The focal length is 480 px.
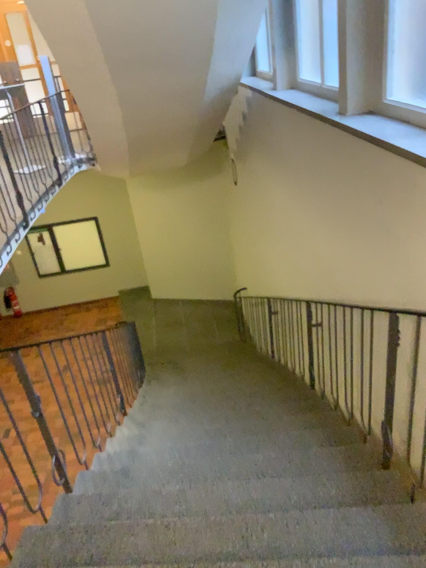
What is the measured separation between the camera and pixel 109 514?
2.02m

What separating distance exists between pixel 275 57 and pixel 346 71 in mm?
1842

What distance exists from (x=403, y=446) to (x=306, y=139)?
82.8 inches

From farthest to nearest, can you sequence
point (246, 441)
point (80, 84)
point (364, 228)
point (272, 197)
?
point (272, 197) → point (80, 84) → point (246, 441) → point (364, 228)

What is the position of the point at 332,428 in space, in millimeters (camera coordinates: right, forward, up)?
(781, 3070, -972)

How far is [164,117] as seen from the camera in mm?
4465

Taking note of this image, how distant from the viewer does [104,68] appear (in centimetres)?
344

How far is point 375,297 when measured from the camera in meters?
2.71

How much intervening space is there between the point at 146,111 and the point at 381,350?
9.64 feet

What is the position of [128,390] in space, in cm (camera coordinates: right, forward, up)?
(-73, 419, -99)

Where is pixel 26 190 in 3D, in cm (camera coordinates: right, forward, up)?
(-181, 462, 85)

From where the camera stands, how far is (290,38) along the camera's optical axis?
4223 mm

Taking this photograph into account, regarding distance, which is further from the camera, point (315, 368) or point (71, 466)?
point (315, 368)

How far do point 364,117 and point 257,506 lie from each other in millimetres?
2203

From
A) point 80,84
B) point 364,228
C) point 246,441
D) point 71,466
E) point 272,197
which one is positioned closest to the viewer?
point 71,466

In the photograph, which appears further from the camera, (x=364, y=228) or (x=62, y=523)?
(x=364, y=228)

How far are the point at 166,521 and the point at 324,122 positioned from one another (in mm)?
2408

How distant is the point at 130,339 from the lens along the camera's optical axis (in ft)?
16.1

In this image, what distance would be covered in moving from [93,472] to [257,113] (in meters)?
3.36

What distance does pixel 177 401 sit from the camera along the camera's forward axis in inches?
165

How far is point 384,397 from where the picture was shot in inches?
101

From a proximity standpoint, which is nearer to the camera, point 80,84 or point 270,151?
point 80,84

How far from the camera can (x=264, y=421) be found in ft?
10.9
